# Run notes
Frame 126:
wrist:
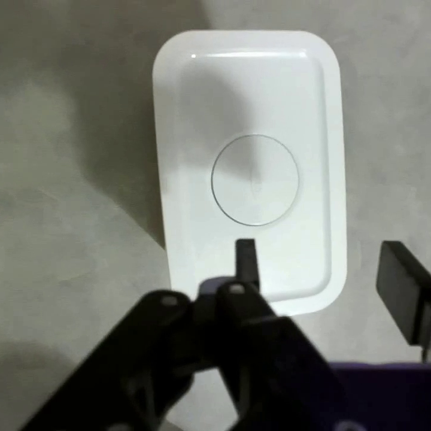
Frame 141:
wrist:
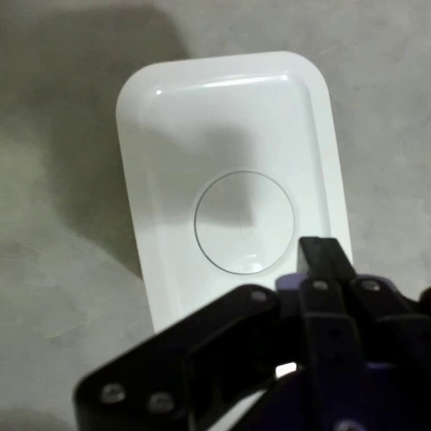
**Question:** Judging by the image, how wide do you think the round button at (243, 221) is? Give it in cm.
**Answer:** 4.9

